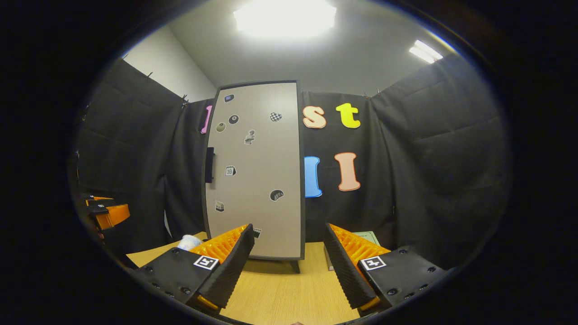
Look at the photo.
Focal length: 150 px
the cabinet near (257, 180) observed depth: 17.8 in.
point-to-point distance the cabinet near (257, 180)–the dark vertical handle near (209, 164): 7.2 in.
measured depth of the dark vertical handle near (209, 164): 17.4 in.
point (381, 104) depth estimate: 30.0 in.
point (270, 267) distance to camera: 19.7 in.
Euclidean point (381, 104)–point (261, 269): 51.1 in.
